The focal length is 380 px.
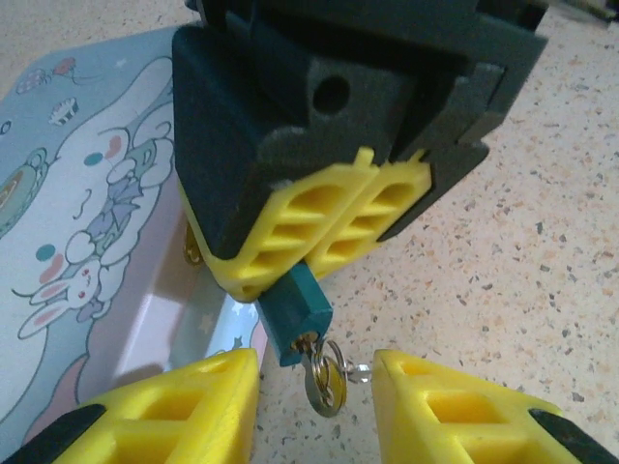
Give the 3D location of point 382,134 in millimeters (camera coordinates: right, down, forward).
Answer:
(12, -16, 63)

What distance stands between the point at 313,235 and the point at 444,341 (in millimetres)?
92

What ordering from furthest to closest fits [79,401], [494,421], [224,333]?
[224,333] → [79,401] → [494,421]

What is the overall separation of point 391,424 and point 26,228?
0.427 feet

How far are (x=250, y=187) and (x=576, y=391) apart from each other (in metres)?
0.14

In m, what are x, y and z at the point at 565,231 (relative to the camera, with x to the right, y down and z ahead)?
(0.104, 0.000, 0.152)

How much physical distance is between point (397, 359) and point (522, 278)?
9.3 centimetres

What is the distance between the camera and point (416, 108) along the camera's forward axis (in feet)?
0.21

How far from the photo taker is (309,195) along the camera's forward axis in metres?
0.07

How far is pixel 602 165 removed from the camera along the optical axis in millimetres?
159

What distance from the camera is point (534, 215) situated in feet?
0.52

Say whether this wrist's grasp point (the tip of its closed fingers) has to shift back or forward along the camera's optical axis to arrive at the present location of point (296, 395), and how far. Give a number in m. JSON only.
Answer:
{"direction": "forward", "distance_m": 0.059}

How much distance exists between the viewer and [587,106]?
6.83 inches

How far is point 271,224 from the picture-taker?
73 mm

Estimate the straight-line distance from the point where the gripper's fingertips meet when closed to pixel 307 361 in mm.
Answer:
3

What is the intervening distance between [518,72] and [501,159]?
125 millimetres

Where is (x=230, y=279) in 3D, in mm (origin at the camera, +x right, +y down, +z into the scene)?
(-19, 11, 89)

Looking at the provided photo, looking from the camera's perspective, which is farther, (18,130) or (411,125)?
(18,130)

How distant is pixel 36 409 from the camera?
93 mm

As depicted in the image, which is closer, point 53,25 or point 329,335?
point 329,335

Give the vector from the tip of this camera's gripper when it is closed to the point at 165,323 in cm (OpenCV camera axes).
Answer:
(-4.0, -0.9, 0.9)

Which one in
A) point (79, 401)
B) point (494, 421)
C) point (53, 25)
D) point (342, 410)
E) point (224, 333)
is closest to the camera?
point (494, 421)

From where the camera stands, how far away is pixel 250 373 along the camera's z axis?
0.08 meters

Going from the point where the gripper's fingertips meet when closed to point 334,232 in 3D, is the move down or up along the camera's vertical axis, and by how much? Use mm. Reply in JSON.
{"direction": "up", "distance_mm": 34}

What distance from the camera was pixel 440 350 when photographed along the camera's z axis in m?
0.14

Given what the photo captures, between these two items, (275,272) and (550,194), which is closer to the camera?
(275,272)

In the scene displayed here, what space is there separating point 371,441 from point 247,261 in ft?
0.32
